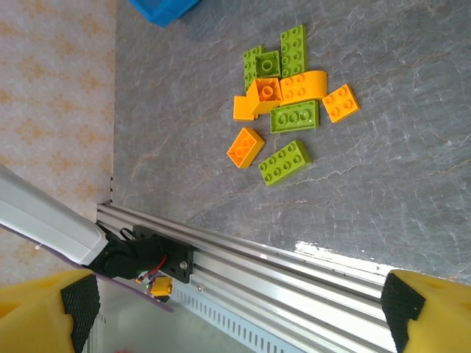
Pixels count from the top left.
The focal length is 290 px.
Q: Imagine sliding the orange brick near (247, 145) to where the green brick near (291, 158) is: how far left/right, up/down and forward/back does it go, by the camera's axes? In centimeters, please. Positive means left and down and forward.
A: (-5, +2, -4)
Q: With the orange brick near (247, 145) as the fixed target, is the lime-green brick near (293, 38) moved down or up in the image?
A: down
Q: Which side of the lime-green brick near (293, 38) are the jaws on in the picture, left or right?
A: left
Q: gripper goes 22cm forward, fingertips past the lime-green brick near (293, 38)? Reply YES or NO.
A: NO.
